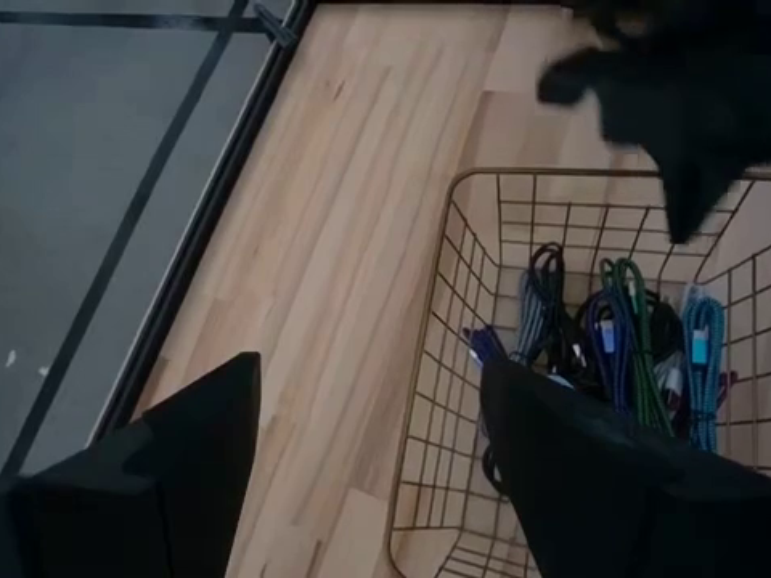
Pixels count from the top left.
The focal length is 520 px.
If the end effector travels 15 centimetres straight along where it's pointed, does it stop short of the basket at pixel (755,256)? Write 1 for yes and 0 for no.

1

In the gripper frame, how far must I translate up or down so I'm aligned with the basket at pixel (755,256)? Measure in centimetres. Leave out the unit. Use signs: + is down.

+5

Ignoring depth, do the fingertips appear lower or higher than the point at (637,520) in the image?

higher

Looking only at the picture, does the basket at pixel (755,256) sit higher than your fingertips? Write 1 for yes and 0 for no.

1

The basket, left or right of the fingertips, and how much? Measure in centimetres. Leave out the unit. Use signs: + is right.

+32

